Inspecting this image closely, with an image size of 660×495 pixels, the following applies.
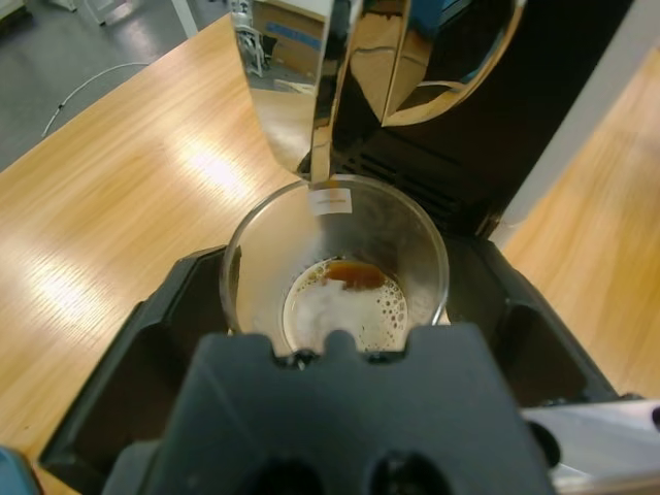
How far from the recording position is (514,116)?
6.7 centimetres

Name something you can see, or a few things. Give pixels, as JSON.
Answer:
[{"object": "clear glass tumbler", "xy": [336, 270]}]

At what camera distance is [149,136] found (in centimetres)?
29.4

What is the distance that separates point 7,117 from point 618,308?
8.835ft

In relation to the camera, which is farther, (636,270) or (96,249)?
(96,249)

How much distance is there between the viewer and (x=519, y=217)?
90 millimetres

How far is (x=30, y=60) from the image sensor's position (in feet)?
6.405

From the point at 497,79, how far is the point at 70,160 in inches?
14.68

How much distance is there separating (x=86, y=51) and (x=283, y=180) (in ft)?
8.637

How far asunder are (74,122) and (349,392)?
42.1 centimetres

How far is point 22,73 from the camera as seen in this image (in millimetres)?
1877

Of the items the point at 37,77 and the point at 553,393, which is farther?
the point at 37,77

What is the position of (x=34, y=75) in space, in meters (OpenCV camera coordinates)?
(-1.918, -1.216, 1.846)

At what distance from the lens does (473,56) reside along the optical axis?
0.060m

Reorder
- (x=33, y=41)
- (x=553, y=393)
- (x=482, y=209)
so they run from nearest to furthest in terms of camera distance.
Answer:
1. (x=553, y=393)
2. (x=482, y=209)
3. (x=33, y=41)

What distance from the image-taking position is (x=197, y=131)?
291mm

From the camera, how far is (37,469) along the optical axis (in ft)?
0.566

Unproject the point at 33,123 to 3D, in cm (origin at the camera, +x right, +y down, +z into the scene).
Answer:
(-165.3, -78.6, 160.9)
